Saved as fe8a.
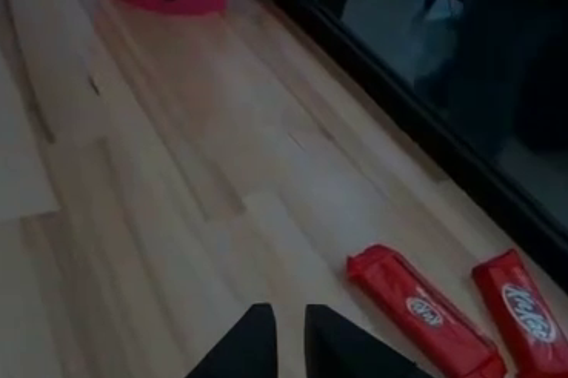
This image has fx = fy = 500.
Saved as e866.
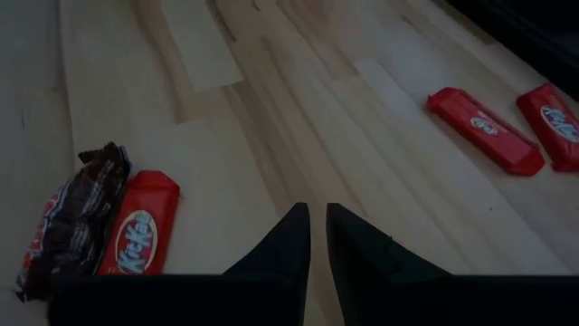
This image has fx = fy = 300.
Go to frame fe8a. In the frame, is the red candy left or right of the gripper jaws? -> right
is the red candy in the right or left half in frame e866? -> left
